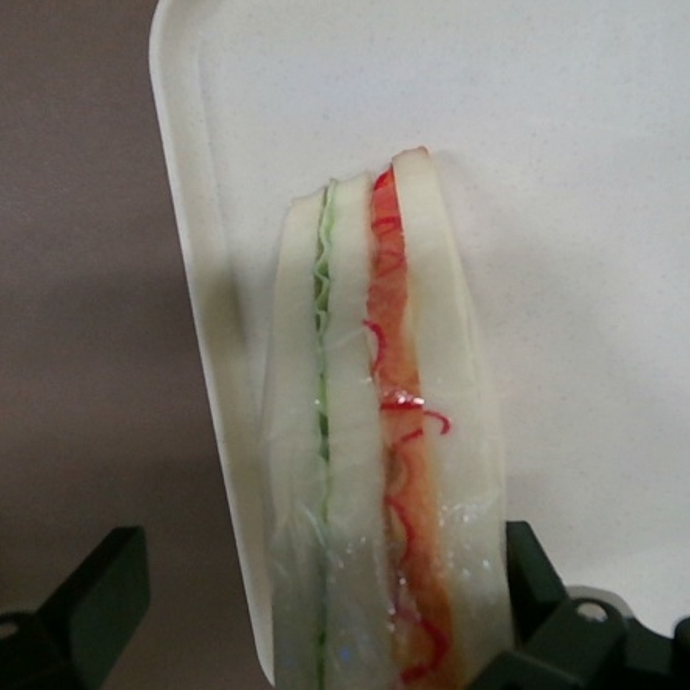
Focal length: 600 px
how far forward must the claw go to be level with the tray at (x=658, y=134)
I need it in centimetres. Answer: 3.4
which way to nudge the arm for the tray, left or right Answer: right
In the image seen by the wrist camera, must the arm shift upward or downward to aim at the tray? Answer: up
